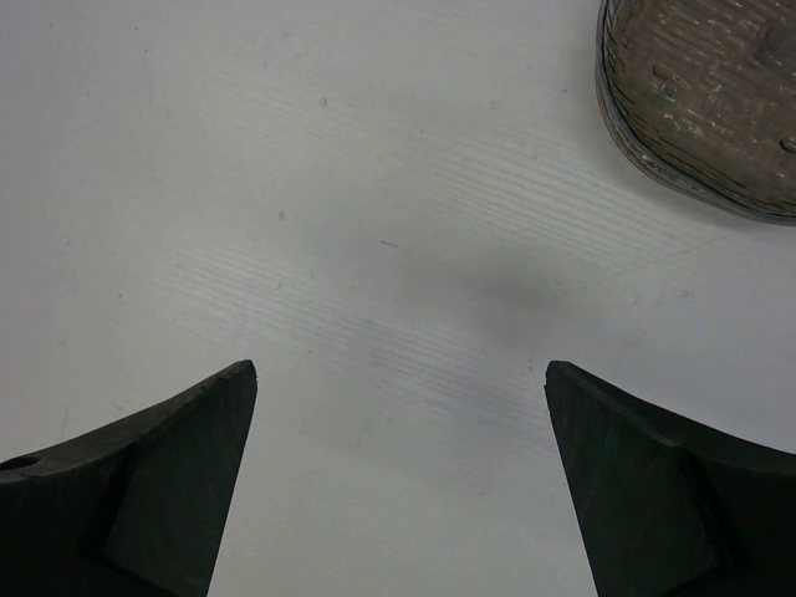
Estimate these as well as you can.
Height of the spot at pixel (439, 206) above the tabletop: 0 cm
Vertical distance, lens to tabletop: 25 cm
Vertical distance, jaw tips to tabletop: 11 cm
